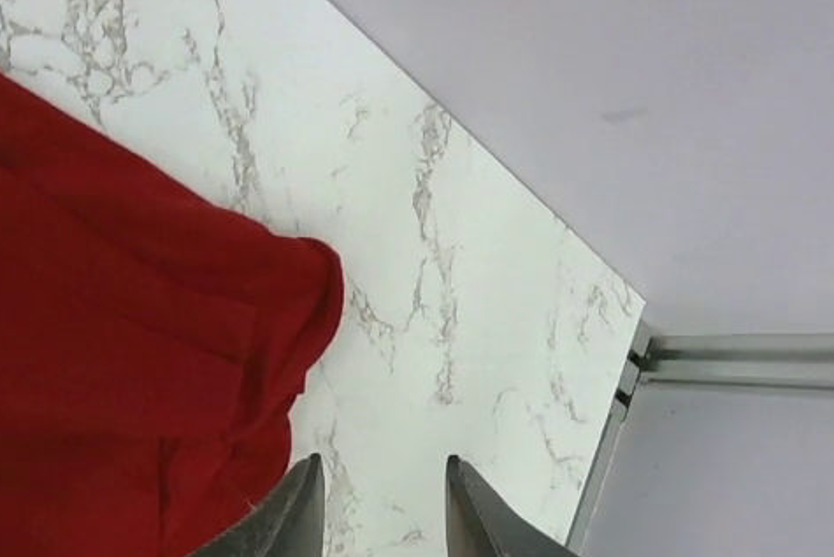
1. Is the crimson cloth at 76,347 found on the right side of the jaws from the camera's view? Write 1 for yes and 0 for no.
0
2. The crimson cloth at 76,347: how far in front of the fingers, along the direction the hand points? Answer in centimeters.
8.3
